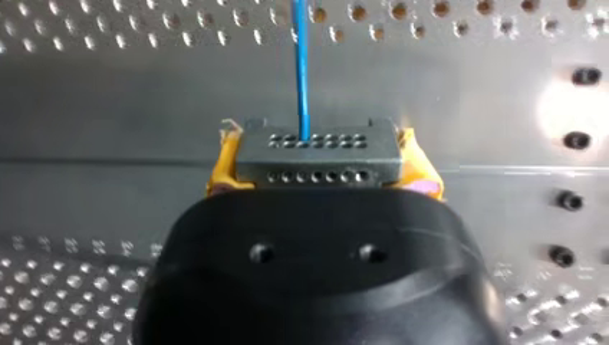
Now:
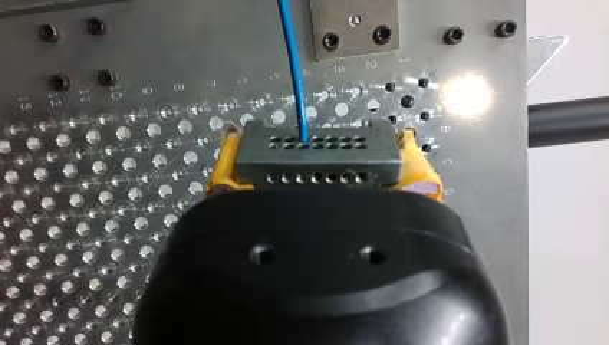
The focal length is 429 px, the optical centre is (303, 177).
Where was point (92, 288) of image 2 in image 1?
out of view
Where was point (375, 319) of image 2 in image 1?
on the gripper
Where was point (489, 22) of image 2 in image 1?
out of view
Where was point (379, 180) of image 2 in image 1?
moved
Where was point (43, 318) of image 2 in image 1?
out of view
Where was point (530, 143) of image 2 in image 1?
out of view
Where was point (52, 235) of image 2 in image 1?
out of view
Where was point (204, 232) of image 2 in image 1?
on the gripper
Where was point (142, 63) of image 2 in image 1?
out of view
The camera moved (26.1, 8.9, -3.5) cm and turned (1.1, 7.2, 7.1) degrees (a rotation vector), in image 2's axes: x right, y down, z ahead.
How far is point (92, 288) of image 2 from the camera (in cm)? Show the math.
Same point in image 1: out of view, so can't triangulate
Depth by eye ≈ 29.9 cm
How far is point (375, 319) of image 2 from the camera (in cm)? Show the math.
Same point in image 1: it moves with the camera, so can't triangulate
Depth by eye ≈ 6.4 cm
